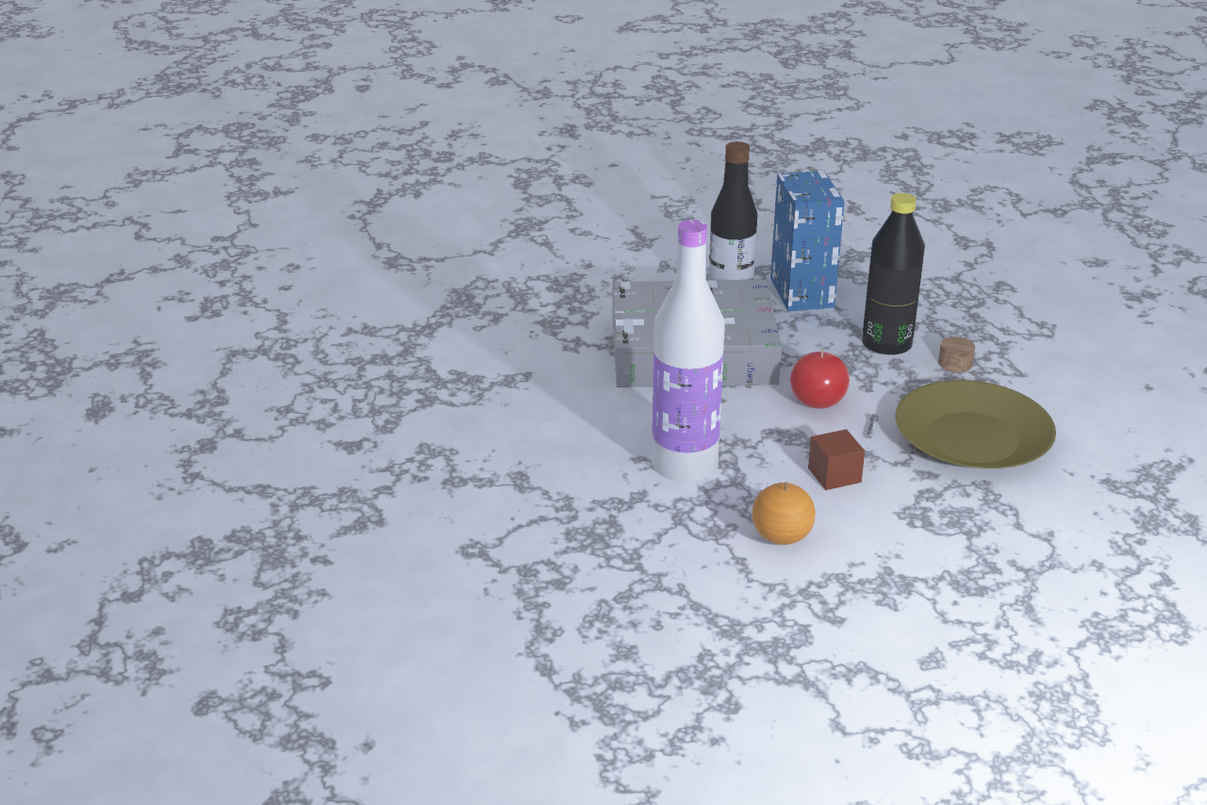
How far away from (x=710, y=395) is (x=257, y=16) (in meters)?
1.731

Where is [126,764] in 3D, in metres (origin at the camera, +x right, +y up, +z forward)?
(-0.426, -0.324, 1.367)

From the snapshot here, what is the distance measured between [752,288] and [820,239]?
0.363ft

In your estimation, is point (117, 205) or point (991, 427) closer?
point (991, 427)

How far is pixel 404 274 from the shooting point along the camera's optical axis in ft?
6.972

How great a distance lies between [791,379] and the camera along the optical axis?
1829 millimetres

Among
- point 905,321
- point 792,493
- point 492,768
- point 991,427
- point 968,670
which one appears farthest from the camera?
point 905,321

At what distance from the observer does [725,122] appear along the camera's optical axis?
2.567 meters

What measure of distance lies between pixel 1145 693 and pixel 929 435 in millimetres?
441

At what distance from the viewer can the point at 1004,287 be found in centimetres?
208.9

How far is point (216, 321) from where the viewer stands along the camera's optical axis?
2.019m

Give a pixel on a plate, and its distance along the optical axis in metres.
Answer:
(975, 424), 1.806 metres

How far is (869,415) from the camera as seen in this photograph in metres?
1.831

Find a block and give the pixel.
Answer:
[835, 459]

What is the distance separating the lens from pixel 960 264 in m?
2.146

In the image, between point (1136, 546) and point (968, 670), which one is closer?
point (968, 670)

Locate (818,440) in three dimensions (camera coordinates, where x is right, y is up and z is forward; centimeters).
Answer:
(24.1, -4.3, 170.8)

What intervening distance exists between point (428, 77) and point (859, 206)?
87.2 centimetres

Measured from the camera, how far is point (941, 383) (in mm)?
1845
